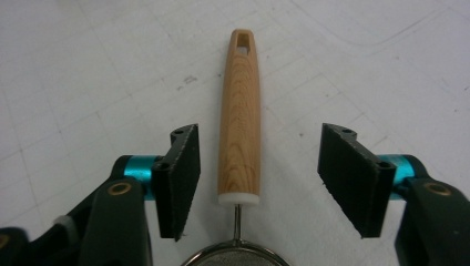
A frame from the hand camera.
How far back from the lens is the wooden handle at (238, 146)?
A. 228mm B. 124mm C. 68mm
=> B. 124mm
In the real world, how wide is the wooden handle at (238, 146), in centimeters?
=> 2.2cm
